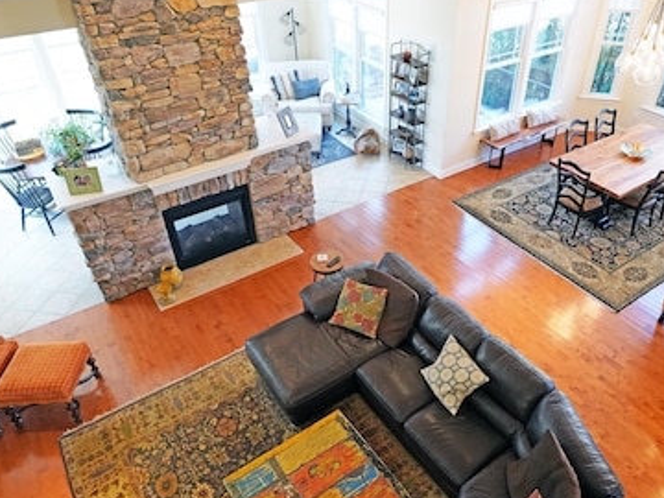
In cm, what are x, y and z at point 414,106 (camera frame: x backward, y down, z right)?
(-763, -212, 126)

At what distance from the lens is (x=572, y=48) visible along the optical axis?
795 centimetres

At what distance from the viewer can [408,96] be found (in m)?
7.63

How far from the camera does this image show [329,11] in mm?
9245

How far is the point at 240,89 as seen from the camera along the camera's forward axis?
566cm

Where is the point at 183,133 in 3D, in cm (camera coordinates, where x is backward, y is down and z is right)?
(-555, -118, -149)

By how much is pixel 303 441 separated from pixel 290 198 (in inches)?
138

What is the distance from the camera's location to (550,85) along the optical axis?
836 centimetres

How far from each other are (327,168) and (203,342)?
3.72 m

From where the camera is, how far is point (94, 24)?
467 cm

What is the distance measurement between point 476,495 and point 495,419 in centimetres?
62

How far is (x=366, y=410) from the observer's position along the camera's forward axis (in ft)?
14.6

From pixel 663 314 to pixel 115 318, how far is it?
578 centimetres

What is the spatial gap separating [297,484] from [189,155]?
3590mm

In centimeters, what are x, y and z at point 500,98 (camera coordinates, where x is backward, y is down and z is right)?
(-809, -241, 274)

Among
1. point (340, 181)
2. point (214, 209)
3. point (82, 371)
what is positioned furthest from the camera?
point (340, 181)

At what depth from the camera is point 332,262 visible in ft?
17.9

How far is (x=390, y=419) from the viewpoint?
4.11 m

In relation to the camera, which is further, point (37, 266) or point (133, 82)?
point (37, 266)

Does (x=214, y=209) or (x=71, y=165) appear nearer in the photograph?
(x=71, y=165)

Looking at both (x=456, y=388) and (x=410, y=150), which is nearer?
(x=456, y=388)

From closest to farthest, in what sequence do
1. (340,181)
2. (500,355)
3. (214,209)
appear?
(500,355) < (214,209) < (340,181)

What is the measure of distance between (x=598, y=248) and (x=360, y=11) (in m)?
5.26
